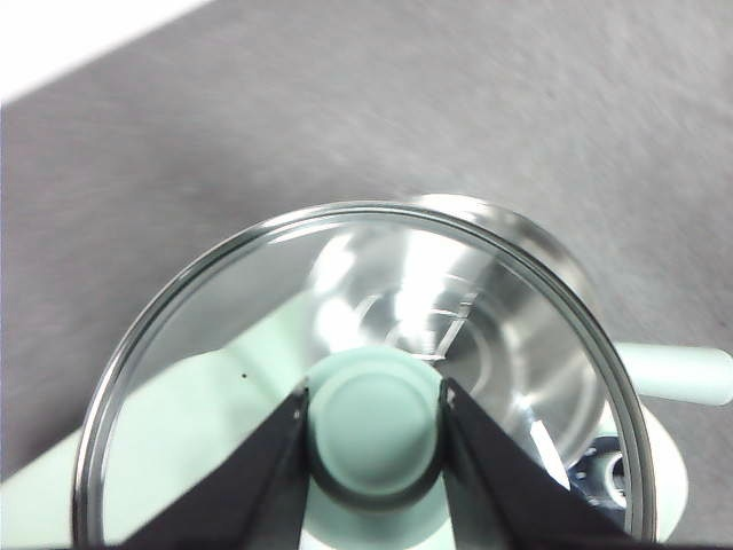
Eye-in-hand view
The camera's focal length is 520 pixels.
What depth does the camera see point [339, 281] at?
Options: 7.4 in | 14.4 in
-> 7.4 in
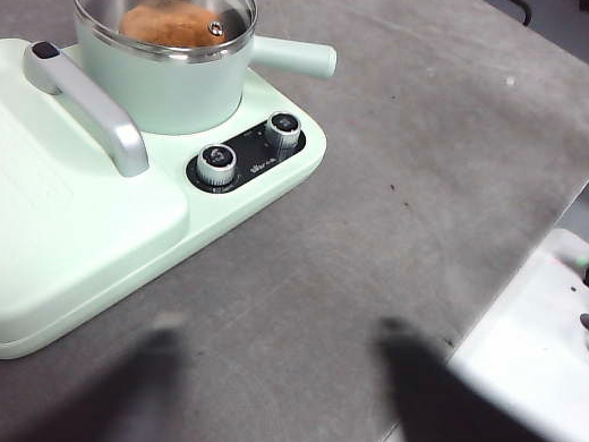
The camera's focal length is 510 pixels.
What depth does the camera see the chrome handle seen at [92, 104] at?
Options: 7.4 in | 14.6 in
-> 14.6 in
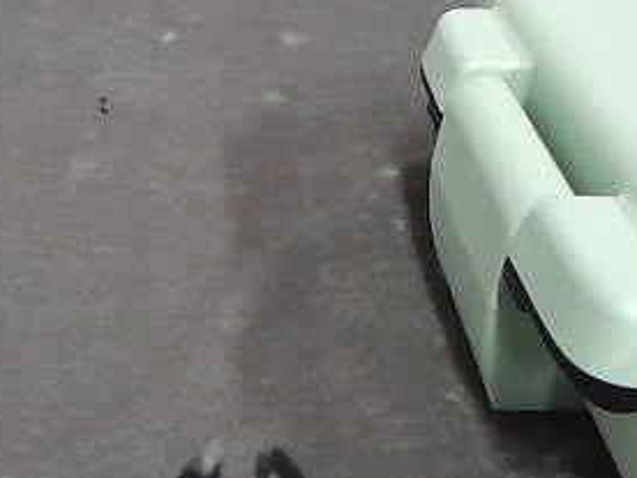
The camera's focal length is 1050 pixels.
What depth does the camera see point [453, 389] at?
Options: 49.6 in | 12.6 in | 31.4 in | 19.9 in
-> 12.6 in
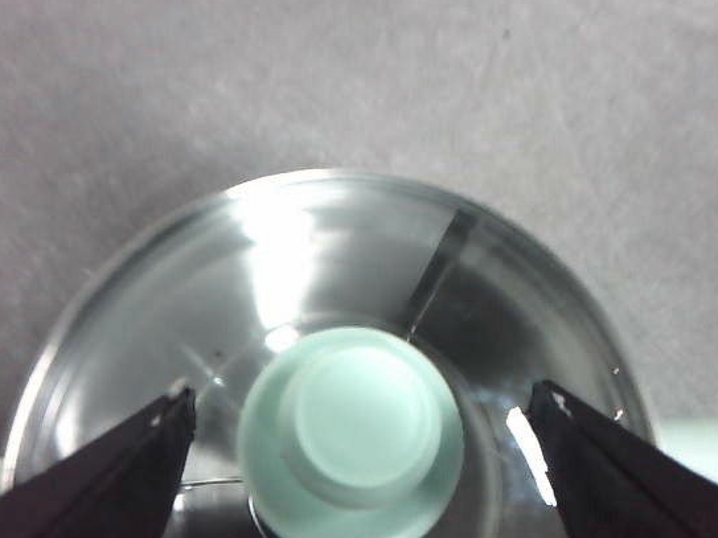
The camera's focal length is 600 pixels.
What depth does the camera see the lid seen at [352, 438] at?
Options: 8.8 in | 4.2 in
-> 4.2 in
